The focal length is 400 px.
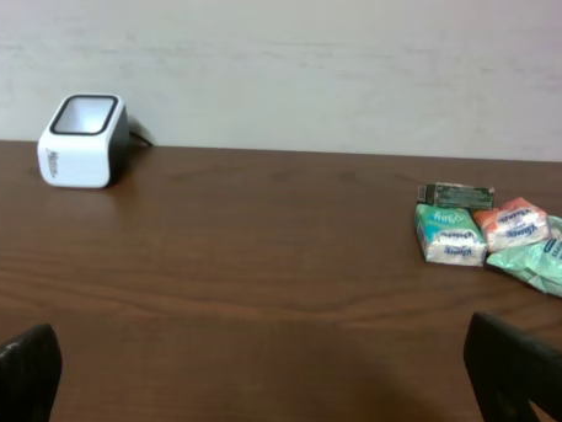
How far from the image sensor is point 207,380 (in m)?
0.275

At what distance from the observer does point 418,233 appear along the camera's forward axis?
16.87 inches

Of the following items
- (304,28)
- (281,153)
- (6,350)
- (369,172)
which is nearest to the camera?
(6,350)

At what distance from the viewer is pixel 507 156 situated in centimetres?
63.1

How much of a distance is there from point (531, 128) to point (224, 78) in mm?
455

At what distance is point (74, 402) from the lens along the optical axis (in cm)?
25.3

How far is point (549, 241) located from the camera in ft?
1.244

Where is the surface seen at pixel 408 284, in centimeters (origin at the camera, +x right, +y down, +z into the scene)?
(11.6, 6.8, 37.5)

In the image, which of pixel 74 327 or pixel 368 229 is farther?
pixel 368 229

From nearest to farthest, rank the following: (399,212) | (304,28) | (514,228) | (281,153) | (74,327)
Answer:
(74,327)
(514,228)
(399,212)
(304,28)
(281,153)

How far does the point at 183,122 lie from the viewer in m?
0.592

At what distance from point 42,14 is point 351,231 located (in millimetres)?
492

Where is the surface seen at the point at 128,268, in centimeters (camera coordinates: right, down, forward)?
(-14.4, 5.5, 36.8)

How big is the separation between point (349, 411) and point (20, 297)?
0.284 metres

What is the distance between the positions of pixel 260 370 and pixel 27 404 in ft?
0.728

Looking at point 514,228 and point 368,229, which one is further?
point 368,229

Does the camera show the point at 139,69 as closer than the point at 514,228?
No

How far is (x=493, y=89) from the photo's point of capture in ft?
1.889

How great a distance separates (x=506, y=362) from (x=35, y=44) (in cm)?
64.6

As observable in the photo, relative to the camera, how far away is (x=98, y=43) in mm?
530

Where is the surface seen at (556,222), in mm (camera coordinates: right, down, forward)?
(282, 11, 427)

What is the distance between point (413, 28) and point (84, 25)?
17.26 inches

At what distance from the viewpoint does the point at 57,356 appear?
0.299 ft
